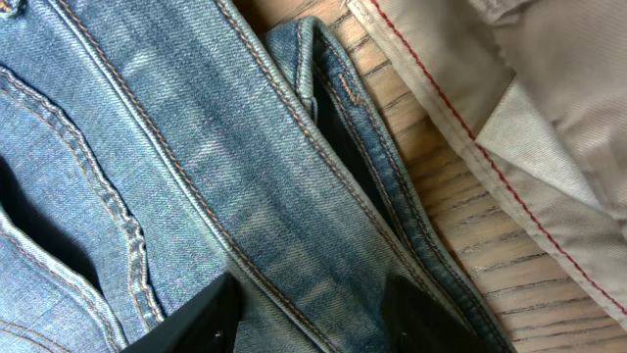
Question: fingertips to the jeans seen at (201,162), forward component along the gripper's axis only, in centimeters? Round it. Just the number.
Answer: 2

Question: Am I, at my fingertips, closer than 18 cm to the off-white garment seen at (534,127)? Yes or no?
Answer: yes

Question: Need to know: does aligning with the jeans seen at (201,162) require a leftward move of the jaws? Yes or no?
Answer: yes

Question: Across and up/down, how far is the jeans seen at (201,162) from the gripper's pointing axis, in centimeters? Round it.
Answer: left by 3 / up by 3

